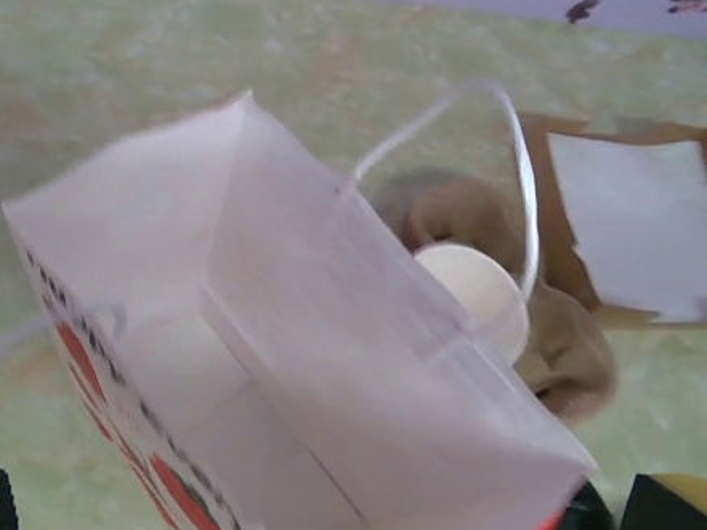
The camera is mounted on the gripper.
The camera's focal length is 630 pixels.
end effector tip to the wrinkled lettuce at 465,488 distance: can't see any wrinkled lettuce
